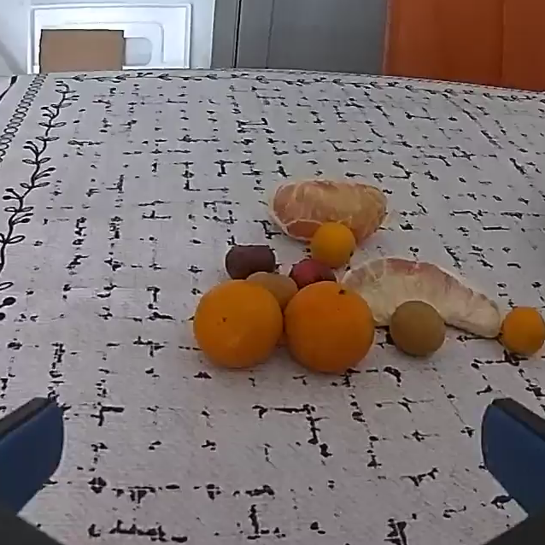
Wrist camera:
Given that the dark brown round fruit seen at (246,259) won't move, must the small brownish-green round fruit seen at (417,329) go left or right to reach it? Left
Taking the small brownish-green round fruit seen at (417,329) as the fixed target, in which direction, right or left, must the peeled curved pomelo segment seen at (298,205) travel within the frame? Right
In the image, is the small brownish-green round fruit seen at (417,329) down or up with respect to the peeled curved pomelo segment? Down
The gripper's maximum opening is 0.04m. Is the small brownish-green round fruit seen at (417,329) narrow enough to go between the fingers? Yes
